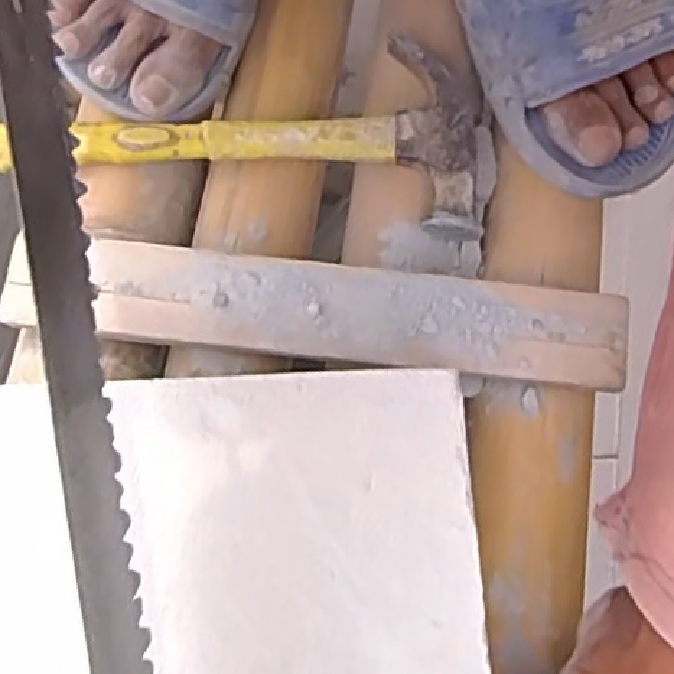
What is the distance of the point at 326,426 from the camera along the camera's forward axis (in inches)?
14.34

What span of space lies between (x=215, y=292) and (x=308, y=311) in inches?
1.85

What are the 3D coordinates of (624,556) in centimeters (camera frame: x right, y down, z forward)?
(11.4, 8.3, 35.2)

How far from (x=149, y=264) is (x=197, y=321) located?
0.037 meters

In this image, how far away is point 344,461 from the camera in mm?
362

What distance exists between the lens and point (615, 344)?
41.2 cm

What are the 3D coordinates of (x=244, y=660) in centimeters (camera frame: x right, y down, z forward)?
(-3.4, 11.8, 35.4)

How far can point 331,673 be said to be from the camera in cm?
35.3

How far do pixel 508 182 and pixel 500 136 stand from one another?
2.8cm

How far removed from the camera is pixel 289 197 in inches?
18.32

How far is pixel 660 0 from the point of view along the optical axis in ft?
1.369

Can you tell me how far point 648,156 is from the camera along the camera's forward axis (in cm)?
43.4

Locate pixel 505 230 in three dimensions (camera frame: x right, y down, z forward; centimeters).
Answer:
(9.2, -6.0, 44.9)

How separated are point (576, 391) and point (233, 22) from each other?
266 millimetres

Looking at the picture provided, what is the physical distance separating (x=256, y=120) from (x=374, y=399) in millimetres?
173

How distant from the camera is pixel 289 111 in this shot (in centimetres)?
46.3

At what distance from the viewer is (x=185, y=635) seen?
14.02 inches
